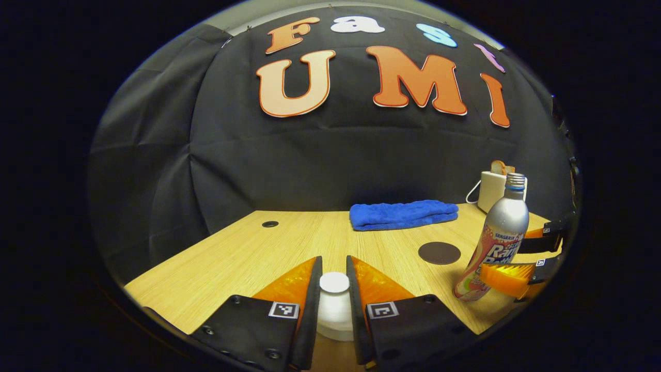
distance from the wooden table at pixel (232, 258) to the white teacup lid at pixel (335, 310) = 34 cm
distance from the dark round coaster at pixel (439, 253) to the folded blue towel at pixel (402, 214) = 23 cm
distance from the spot at pixel (265, 259) to the spot at pixel (301, 113) = 54 cm
distance from the spot at pixel (241, 275) to the spot at pixel (290, 301) = 26 cm
